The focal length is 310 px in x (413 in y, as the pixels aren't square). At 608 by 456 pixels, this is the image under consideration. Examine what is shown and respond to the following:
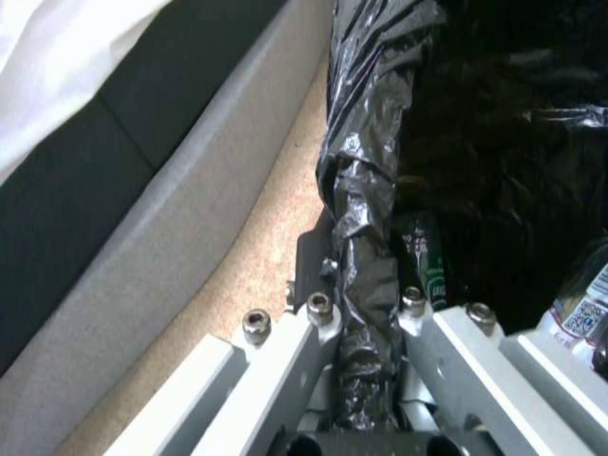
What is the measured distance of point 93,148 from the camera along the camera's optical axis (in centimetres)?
42.0

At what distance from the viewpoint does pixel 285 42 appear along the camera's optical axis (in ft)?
2.082

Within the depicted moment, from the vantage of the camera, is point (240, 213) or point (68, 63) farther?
point (240, 213)

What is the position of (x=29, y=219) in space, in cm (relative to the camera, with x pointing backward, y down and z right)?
(-37.5, -0.7, -32.8)

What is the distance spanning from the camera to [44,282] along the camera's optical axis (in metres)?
0.408

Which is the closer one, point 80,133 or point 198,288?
point 80,133

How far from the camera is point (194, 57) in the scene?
1.633ft

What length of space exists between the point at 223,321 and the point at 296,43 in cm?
45.4

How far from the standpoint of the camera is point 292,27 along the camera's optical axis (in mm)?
639

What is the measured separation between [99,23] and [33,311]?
0.961 ft

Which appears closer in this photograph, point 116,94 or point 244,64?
point 116,94

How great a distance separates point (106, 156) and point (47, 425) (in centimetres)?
36.6

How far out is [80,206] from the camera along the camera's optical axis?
0.423 meters

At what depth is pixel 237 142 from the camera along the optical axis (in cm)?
57.7

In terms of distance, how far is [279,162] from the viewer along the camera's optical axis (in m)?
0.703

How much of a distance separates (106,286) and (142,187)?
0.127 metres

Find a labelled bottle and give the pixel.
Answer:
(586,303)

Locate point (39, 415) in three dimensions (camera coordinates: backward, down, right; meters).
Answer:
(-0.499, 0.228, -0.420)
